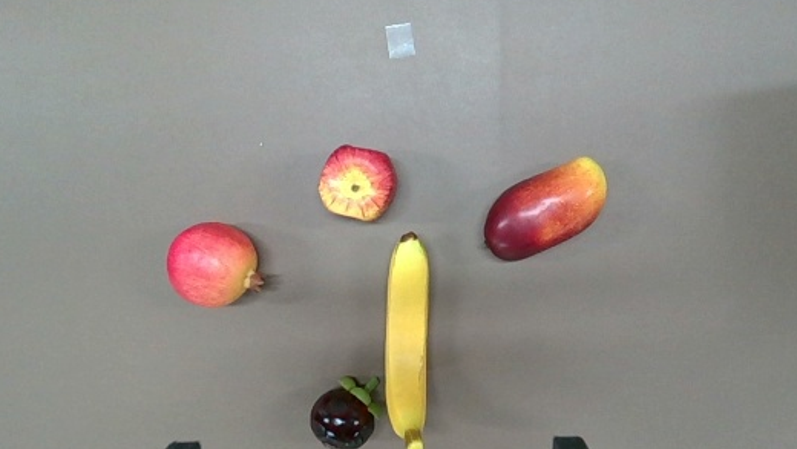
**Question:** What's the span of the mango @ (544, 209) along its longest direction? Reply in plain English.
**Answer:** Physically, the mango @ (544, 209) is about 11.7 cm in length.

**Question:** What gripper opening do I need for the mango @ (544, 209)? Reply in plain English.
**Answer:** Measured across, the mango @ (544, 209) comes to 6.1 cm.

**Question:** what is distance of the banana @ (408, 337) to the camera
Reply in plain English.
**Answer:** The banana @ (408, 337) sits 54.3 cm from the camera.

